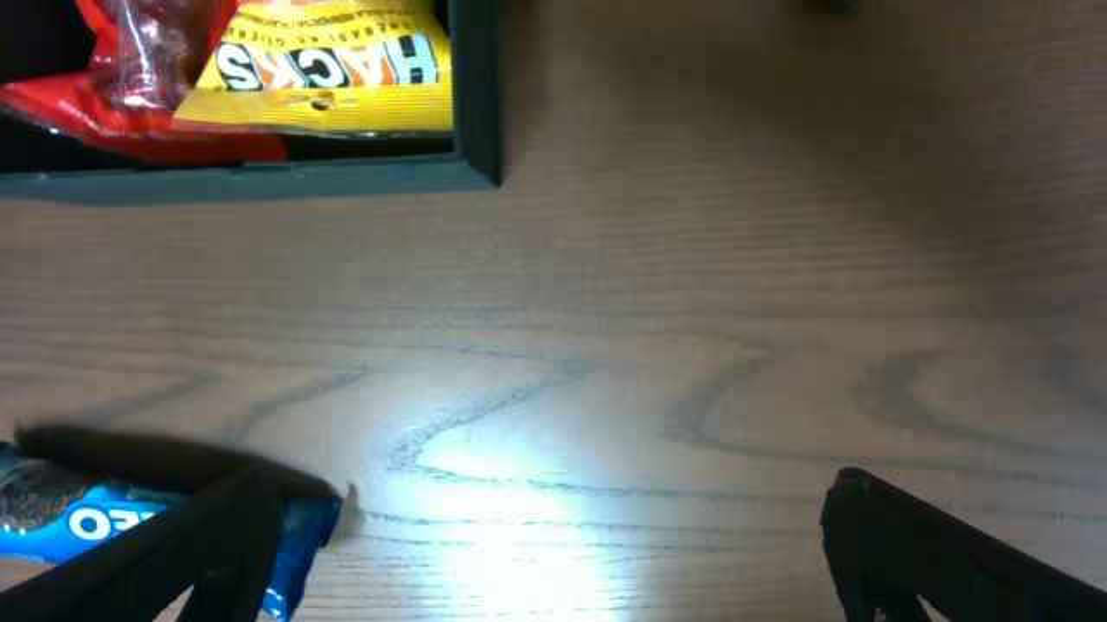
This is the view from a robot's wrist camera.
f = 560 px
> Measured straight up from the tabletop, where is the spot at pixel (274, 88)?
It's 5 cm up.
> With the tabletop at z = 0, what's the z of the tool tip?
I'd estimate 18 cm.
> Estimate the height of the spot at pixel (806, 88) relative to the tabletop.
Its height is 0 cm.
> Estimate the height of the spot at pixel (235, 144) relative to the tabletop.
It's 4 cm up.
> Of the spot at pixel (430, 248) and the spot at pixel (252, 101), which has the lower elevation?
The spot at pixel (430, 248) is lower.
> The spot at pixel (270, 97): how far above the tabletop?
Its height is 5 cm.
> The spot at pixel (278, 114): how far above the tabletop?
Its height is 6 cm.
